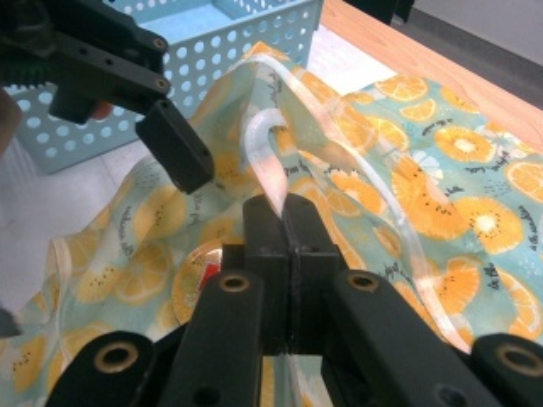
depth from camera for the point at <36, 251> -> It's roughly 24.4 cm from the lens.
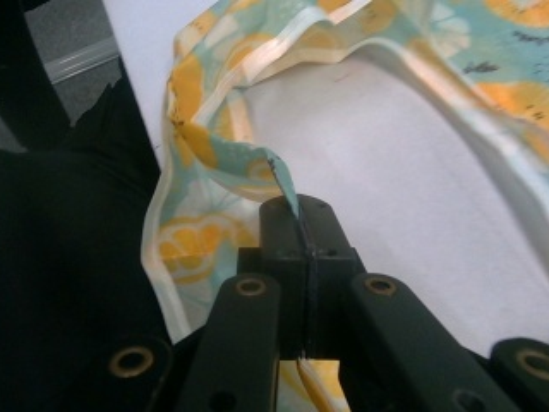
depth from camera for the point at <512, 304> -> It's roughly 12.9 cm from the lens.
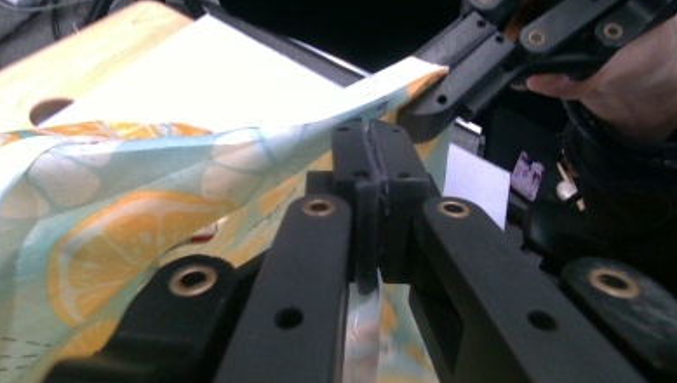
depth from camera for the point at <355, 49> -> It's roughly 139.8 cm from the lens.
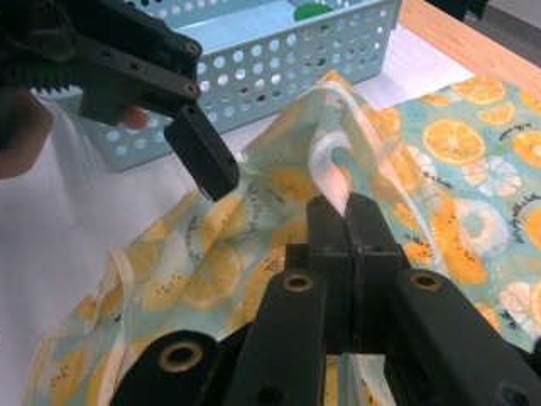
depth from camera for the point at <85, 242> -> It's roughly 27.1 cm from the lens.
